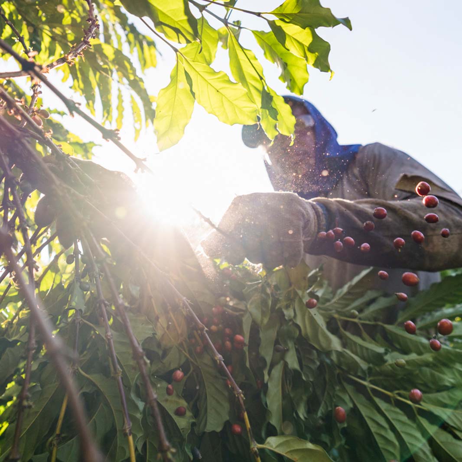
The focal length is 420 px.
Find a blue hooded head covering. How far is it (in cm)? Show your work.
Location: (323, 154)
Opposite edges: (310, 103), (320, 193)
Apparent size = sqrt((320 - 310)^2 + (193 - 103)^2) = 91 px
Real size ≈ 22.5 cm
Depth = focal length * real size / apparent size = 420 * 22.5 / 91 = 103.8 cm
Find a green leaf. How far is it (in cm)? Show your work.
Location: (173, 109)
Opposite edges: (166, 148), (181, 64)
Apparent size = sqrt((181 - 166)^2 + (148 - 64)^2) = 85 px
Real size ≈ 9.3 cm
Depth = focal length * real size / apparent size = 420 * 9.3 / 85 = 46.0 cm
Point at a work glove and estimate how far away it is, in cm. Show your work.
Location: (266, 229)
Opposite edges: (201, 242), (323, 218)
Apparent size = sqrt((323 - 201)^2 + (242 - 218)^2) = 124 px
Real size ≈ 16.7 cm
Depth = focal length * real size / apparent size = 420 * 16.7 / 124 = 56.6 cm
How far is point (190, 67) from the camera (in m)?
0.445
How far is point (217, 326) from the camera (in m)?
0.509
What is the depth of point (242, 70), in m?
0.465
